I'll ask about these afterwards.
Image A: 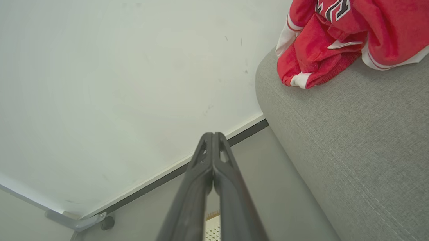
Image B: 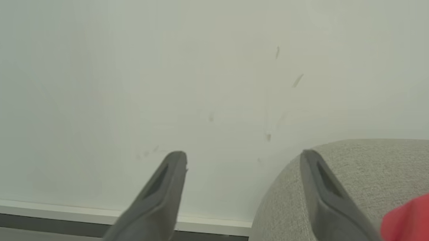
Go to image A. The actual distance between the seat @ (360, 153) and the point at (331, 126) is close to 51mm.
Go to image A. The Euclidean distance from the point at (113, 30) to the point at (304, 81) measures 533mm.
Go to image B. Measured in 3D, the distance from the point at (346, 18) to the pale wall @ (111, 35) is 300mm.
